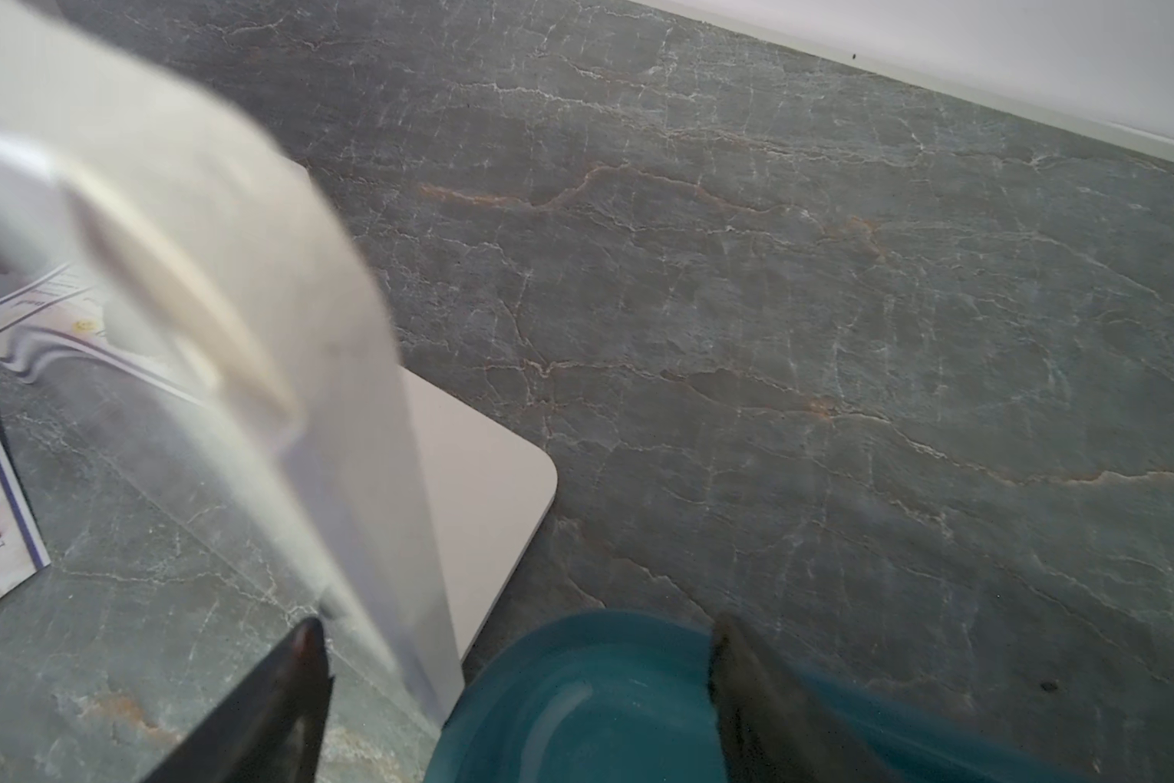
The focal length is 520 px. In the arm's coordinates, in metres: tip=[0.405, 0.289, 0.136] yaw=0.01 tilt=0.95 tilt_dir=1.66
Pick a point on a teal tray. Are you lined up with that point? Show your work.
Teal tray: pixel (581, 729)
Going straight down, the gripper lands at: (550, 648)
Error right in the image ≈ 0.011 m
Error up in the image ≈ -0.024 m
Image right, in the arm's axes = (cos(yaw), sin(yaw)) = (cos(0.01), sin(0.01)) = (1.000, 0.010)
Image up, in the arm's axes = (-sin(yaw), cos(yaw)) = (-0.010, 1.000)
Move = error right × image right + error up × image up = 0.011 × (1.000, 0.010) + (-0.024) × (-0.010, 1.000) = (0.011, -0.024) m
Target = tip + move = (0.405, 0.289) + (0.011, -0.024) = (0.416, 0.265) m
Distance to move = √(0.011² + (-0.024)²) = 0.026 m
Lined up (within 0.02 m)? 0.026 ≥ 0.02, so no
